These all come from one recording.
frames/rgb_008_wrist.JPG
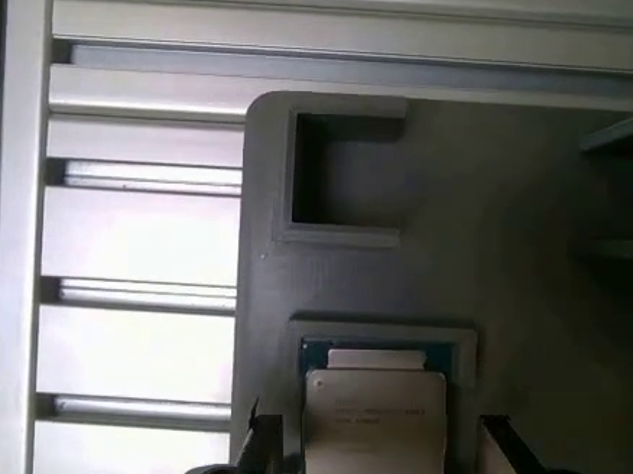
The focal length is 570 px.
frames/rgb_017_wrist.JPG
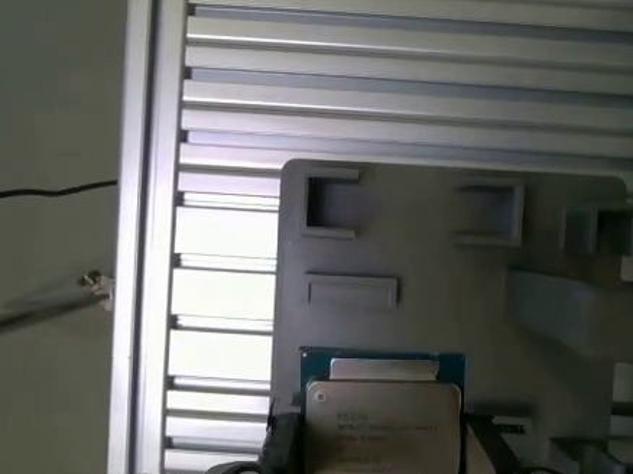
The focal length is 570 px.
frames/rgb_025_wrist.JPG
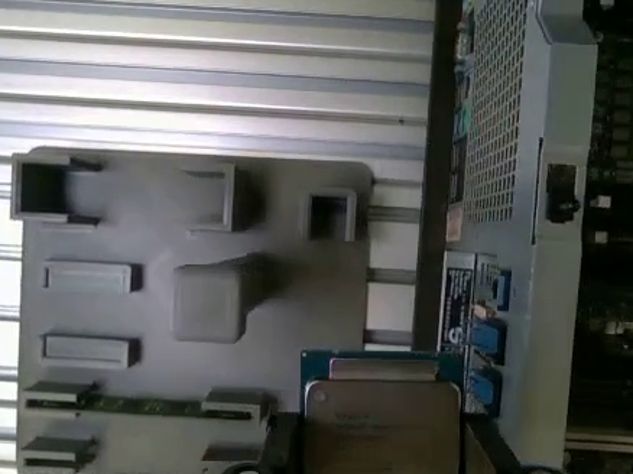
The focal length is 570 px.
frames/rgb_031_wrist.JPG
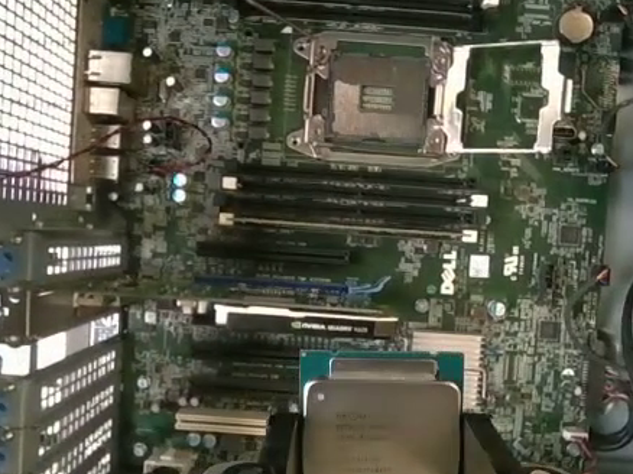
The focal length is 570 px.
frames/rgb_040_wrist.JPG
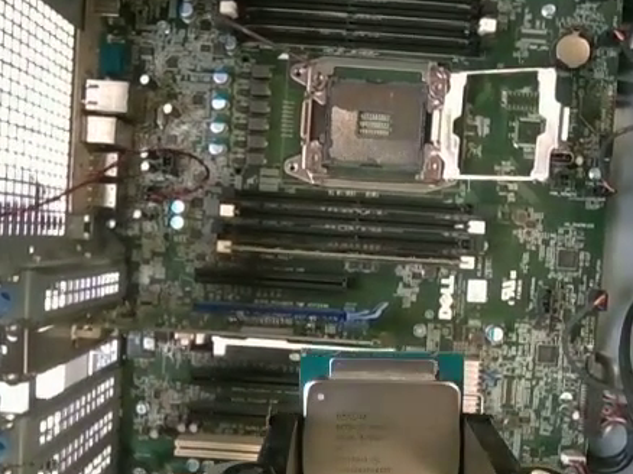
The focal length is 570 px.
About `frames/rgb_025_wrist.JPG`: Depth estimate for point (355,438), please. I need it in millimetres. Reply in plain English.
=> The estimated depth of point (355,438) from the camera is 153mm.
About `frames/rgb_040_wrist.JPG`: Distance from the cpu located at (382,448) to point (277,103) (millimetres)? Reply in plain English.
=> Between point (277,103) and the cpu located at (382,448), the distance is 239mm.
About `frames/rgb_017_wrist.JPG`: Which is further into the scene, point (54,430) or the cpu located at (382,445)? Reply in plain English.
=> As for point (54,430) and the cpu located at (382,445), the farther away is point (54,430).
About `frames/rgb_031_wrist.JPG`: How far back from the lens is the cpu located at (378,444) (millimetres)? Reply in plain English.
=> Relative to the camera, the cpu located at (378,444) sits at a depth of 152mm.
